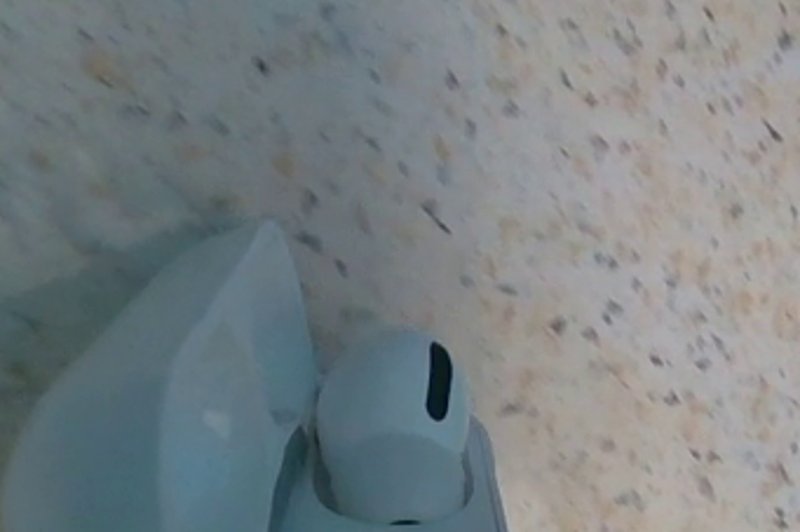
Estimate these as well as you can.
Input: How wide is the seated white plastic earbud at 392,406 from the gripper's point of view, in mm? Just the number.
Output: 14
Input: What's the depth of the seated white plastic earbud at 392,406 in this frame, in mm? Just the number.
Output: 81
